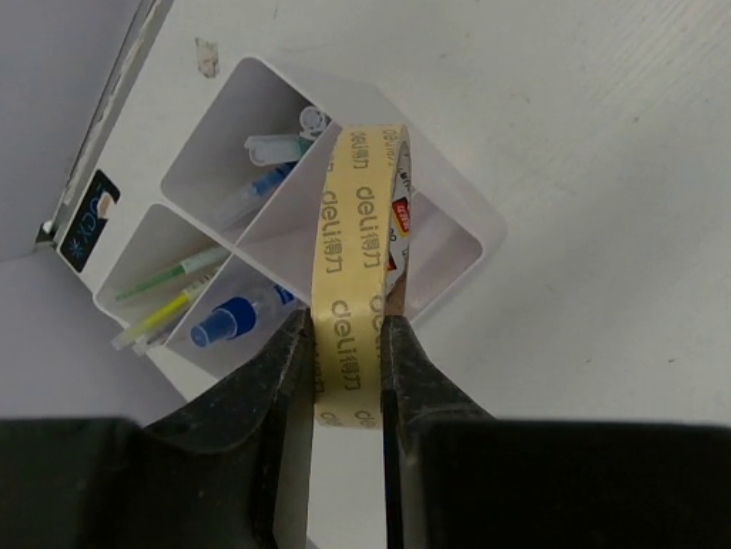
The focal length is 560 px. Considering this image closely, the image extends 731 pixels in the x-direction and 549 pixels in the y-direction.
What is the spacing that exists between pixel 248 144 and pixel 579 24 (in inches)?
7.99

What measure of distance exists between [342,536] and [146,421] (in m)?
0.218

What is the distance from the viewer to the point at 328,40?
15.09 inches

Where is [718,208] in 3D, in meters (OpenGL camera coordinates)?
(0.198, 0.037, -0.308)

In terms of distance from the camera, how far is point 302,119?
0.255 meters

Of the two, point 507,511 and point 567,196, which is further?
point 567,196

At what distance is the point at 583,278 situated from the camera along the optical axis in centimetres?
34.9

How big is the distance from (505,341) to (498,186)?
0.347 ft

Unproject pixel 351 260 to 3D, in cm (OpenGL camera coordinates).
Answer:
(-0.3, 0.3, -13.4)

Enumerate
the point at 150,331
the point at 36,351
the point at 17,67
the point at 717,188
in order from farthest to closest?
the point at 36,351
the point at 17,67
the point at 150,331
the point at 717,188

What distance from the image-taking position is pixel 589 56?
1.039 feet

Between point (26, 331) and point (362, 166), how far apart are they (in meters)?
0.510

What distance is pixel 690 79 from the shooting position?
29.8 cm

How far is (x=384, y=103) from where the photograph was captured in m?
0.357

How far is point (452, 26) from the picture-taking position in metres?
0.346

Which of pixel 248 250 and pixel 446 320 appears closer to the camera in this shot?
pixel 248 250

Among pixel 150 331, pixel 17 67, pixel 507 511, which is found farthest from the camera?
pixel 17 67

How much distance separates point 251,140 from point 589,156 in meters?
0.199

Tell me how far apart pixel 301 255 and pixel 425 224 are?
9.6 centimetres

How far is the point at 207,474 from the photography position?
0.045 metres

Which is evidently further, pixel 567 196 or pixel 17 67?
pixel 17 67

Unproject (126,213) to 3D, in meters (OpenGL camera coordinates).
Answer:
(-0.217, 0.056, -0.508)

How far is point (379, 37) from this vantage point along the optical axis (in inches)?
14.45
